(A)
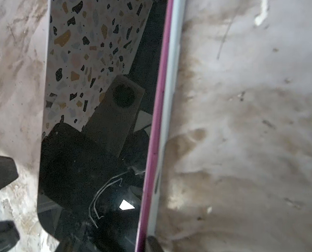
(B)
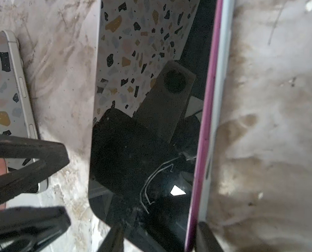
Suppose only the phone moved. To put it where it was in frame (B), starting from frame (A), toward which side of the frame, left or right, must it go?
right

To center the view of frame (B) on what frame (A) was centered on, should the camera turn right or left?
right

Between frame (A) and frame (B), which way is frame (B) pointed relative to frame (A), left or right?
left

